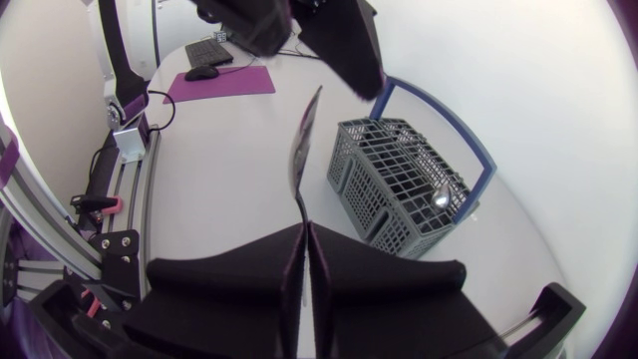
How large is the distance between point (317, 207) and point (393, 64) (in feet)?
2.749

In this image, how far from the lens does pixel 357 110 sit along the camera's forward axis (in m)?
0.648

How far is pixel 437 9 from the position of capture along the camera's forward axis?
598 mm

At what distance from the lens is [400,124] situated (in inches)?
15.09

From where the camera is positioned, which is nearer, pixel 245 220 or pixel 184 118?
pixel 245 220

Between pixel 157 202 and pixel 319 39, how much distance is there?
0.367 meters

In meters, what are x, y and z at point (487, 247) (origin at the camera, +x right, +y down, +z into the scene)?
(0.373, 0.167, 0.345)

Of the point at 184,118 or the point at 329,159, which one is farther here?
the point at 184,118

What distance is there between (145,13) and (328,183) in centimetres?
302.0

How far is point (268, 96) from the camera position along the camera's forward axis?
2.072 ft

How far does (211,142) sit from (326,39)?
1.329 ft

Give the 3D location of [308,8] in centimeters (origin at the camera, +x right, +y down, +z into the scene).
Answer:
(-0.1, -10.2, 11.9)

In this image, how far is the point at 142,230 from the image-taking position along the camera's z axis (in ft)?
0.825

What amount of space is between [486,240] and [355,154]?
363 millimetres

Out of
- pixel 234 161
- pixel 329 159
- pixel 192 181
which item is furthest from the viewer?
pixel 329 159

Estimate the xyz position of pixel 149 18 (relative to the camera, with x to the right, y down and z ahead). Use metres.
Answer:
(-1.924, -1.791, 1.742)

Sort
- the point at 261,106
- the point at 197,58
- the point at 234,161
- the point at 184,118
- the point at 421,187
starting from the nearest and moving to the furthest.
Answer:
the point at 421,187, the point at 234,161, the point at 184,118, the point at 261,106, the point at 197,58

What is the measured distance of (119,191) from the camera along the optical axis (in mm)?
278

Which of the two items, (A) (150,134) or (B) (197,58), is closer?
(A) (150,134)

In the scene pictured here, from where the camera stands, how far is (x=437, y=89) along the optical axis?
2.374 feet

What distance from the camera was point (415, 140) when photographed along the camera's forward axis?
1.156ft

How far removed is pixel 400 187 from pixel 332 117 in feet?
1.203

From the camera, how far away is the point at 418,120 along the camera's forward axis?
67.6 cm
